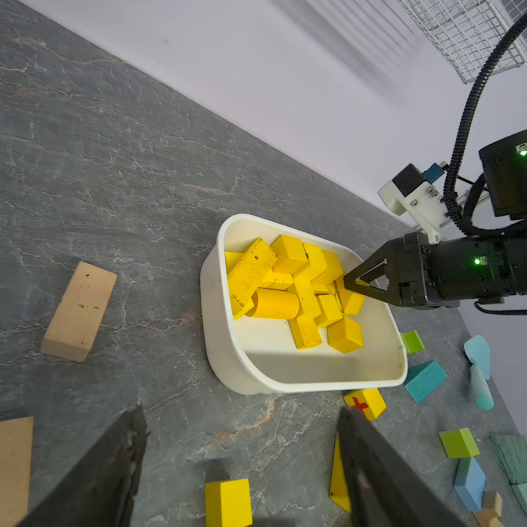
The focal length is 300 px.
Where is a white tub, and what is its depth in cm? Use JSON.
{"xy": [311, 372], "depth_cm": 33.5}
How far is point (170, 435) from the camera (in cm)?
22.8
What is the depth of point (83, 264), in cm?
22.5
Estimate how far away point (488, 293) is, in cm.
25.2
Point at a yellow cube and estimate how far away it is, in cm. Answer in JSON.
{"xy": [364, 399], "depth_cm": 32.9}
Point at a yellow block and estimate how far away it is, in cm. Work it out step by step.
Location: (226, 495)
Opposite edges: (205, 506), (250, 502)
Apparent span = sqrt((250 - 205)**2 + (506 - 502)**2) = 45 px
True span ~ 3.2 cm
Distance = focal length * true span / apparent span = 300 * 3.2 / 45 = 21.3 cm
